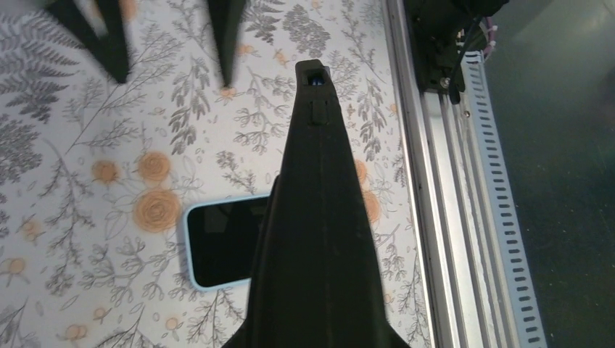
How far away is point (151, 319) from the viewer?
254mm

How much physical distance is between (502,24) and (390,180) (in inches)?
13.87

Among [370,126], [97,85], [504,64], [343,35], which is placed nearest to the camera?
[97,85]

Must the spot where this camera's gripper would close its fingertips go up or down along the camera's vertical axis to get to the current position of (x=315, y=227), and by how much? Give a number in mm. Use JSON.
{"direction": "up", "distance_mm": 26}

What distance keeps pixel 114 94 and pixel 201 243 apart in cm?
16.3

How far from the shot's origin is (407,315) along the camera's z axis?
0.323m

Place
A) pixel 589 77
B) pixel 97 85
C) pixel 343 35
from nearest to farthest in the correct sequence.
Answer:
1. pixel 97 85
2. pixel 343 35
3. pixel 589 77

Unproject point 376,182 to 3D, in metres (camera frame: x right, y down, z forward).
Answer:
(0.075, 0.010, 0.353)

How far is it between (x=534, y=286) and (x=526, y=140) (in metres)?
0.197

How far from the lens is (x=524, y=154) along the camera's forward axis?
16.94 inches

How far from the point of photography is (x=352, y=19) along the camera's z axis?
40.7cm

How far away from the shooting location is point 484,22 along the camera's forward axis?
456mm

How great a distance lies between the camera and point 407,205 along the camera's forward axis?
0.357 m

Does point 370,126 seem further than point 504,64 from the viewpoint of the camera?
No

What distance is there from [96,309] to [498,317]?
1.304 ft

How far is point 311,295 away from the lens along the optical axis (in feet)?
0.136

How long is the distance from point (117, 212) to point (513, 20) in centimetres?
61.9

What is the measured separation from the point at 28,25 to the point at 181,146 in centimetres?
17.6

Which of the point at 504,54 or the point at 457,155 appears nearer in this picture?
the point at 457,155

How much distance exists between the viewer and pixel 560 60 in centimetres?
51.6

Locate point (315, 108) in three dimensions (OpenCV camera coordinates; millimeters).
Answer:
(2, -17, 84)

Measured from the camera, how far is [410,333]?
1.045 ft

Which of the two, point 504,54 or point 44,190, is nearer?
point 44,190

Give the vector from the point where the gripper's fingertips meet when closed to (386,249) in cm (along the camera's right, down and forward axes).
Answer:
(8.2, 4.7, 24.0)

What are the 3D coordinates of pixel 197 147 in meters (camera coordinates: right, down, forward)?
(-0.107, -0.025, 0.303)

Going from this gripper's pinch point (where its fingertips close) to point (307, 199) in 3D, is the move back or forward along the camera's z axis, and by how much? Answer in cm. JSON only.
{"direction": "back", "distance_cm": 4.1}

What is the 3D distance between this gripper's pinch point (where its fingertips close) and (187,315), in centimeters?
21.5
